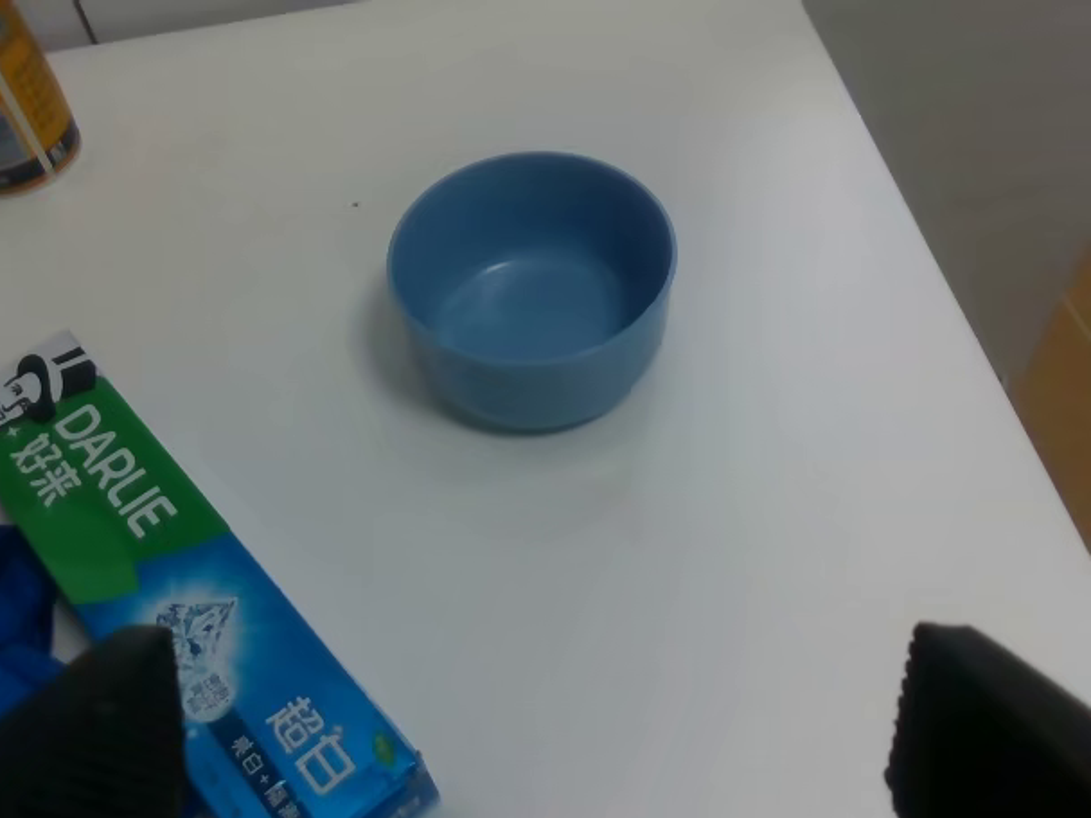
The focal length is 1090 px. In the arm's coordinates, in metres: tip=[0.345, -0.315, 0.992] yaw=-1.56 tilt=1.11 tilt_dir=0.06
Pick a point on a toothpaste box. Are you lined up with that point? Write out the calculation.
Toothpaste box: at (177, 595)
Spot straight below the gripper: below the picture
Error right in the picture ≈ -0.134 m
Error up in the picture ≈ 0.154 m
Picture right, in the arm's axes = (cos(yaw), sin(yaw)) = (cos(-1.56), sin(-1.56)) = (0.011, -1.000)
Picture up, in the arm's axes = (-sin(yaw), cos(yaw)) = (1.000, 0.011)
Move = error right × picture right + error up × picture up = -0.134 × (0.011, -1.000) + 0.154 × (1.000, 0.011) = (0.153, 0.136) m
Goal = tip + move = (0.345, -0.315) + (0.153, 0.136) = (0.498, -0.179) m
Length of the move = √(0.153² + 0.136²) = 0.205 m
Lined up (within 0.02 m)? 0.205 ≥ 0.02, so no
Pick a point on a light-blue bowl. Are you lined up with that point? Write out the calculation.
Light-blue bowl: at (532, 290)
Spot straight below the gripper: below the picture
Error right in the picture ≈ -0.007 m
Error up in the picture ≈ 0.319 m
Picture right, in the arm's axes = (cos(yaw), sin(yaw)) = (cos(-1.56), sin(-1.56)) = (0.011, -1.000)
Picture up, in the arm's axes = (-sin(yaw), cos(yaw)) = (1.000, 0.011)
Move = error right × picture right + error up × picture up = -0.007 × (0.011, -1.000) + 0.319 × (1.000, 0.011) = (0.319, 0.011) m
Goal = tip + move = (0.345, -0.315) + (0.319, 0.011) = (0.664, -0.304) m
Length of the move = √(0.319² + 0.011²) = 0.319 m
Lined up (within 0.02 m)? 0.319 ≥ 0.02, so no
